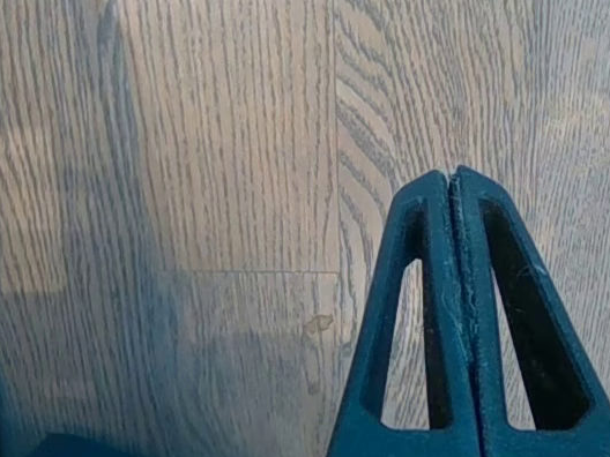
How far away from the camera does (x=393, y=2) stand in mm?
422

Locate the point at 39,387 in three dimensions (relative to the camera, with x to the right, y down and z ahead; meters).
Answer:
(-0.192, 0.116, 0.570)

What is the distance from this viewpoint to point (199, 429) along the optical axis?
0.567 m

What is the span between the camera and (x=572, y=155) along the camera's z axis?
440mm

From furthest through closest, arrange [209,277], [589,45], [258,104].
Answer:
1. [209,277]
2. [258,104]
3. [589,45]

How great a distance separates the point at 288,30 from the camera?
43.8 centimetres

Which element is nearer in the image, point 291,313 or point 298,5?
point 298,5

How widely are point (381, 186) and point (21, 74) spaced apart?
22.9cm

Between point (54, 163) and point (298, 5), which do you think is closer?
point (298, 5)

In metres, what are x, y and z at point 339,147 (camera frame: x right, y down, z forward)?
(0.022, -0.050, 0.462)

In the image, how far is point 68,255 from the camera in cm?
52.1

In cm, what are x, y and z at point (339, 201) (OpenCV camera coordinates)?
(2.3, -1.7, 47.6)

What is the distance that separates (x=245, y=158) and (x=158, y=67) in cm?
7.4

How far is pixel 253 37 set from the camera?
1.450 ft

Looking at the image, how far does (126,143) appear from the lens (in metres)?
0.481

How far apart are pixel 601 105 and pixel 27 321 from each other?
412mm

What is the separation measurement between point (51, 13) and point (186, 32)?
7.9cm

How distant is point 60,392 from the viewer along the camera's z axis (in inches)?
22.43

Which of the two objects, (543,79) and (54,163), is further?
(54,163)

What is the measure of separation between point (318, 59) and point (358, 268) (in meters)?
0.140

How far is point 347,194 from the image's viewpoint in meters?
0.473

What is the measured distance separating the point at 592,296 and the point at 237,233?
238 millimetres

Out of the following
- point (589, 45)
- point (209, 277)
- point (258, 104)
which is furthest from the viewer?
point (209, 277)
